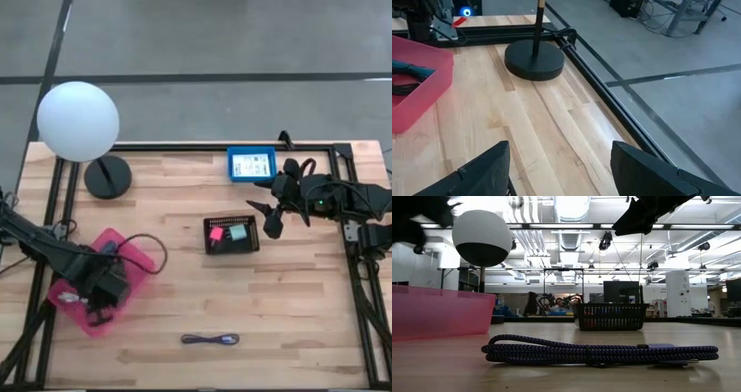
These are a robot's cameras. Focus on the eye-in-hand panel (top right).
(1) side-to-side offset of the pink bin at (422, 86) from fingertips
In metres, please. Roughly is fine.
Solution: Around 0.22 metres to the left.
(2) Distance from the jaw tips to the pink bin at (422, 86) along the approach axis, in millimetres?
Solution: It's 294 millimetres.
